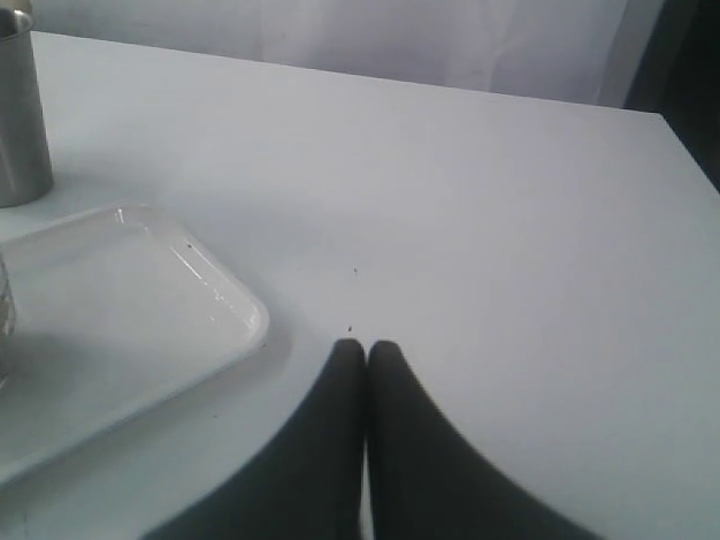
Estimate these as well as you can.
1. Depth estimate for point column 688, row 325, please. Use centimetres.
38.2 cm.
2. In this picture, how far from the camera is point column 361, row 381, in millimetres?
98 mm.
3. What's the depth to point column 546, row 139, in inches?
24.1 in.
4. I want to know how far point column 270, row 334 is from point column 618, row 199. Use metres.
0.352 m.
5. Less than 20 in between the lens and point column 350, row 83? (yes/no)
No.
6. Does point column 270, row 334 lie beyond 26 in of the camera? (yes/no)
No.
